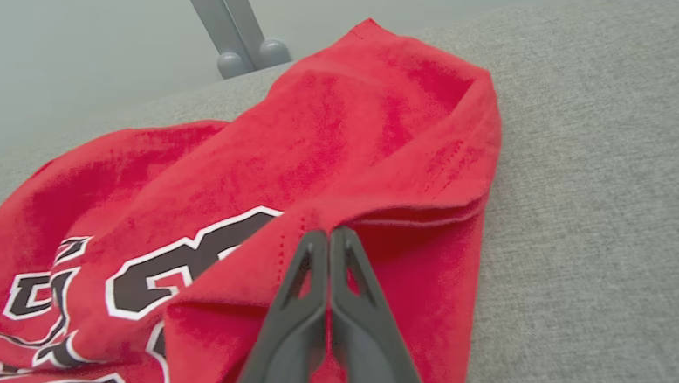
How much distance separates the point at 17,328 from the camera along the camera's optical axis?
180 mm

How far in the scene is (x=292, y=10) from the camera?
0.566 m

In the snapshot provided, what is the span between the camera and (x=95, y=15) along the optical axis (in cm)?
56.6

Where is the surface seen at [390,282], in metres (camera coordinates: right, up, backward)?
(0.017, -0.031, -0.147)

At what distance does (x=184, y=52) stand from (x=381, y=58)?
457 mm

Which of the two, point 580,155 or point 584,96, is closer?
point 580,155

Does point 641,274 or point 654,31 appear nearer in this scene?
point 641,274

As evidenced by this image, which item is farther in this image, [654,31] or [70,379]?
[654,31]

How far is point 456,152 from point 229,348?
105mm

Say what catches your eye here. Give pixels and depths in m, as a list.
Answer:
- garment [321,138]: 0.209 m

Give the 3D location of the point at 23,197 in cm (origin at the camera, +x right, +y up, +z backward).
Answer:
(-16.1, -0.3, -20.7)

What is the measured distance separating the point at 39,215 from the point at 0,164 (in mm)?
164

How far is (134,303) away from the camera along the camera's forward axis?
6.08 inches

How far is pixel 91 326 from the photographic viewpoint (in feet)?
0.492

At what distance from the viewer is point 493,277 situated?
0.497 ft

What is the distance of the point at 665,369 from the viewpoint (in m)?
0.122

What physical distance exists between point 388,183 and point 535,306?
0.062 metres

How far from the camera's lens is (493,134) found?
0.176m
